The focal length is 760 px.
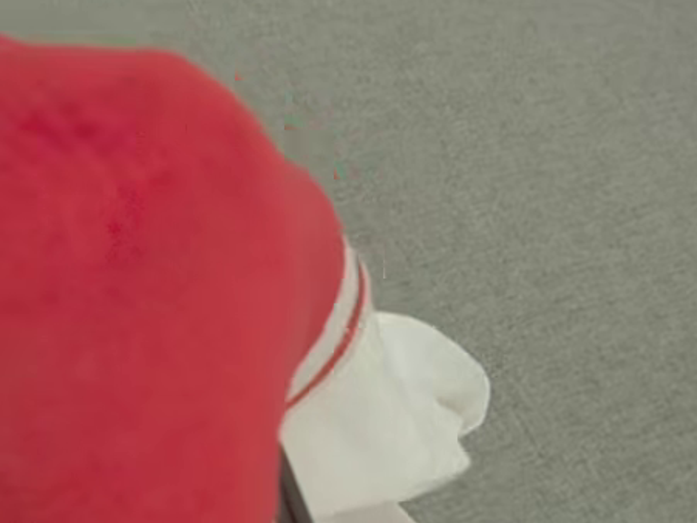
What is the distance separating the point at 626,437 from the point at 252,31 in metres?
0.161

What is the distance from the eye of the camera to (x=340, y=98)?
0.237 metres

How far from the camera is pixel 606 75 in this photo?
0.276 metres

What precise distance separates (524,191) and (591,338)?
49mm

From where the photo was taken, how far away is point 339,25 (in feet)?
0.851

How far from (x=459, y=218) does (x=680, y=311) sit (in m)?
0.066

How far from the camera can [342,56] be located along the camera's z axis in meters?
0.249

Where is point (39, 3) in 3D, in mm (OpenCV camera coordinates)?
(-97, -80, 239)

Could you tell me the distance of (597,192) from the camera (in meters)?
0.241

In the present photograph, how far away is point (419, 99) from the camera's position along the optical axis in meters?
0.245

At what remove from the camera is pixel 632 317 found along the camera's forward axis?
0.217m

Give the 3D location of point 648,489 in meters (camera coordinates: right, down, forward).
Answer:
(0.072, 0.055, 0.188)

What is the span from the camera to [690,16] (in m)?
0.313

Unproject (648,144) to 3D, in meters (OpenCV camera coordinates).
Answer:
(0.091, -0.035, 0.260)

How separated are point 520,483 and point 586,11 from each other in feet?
0.611

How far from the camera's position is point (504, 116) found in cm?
25.1
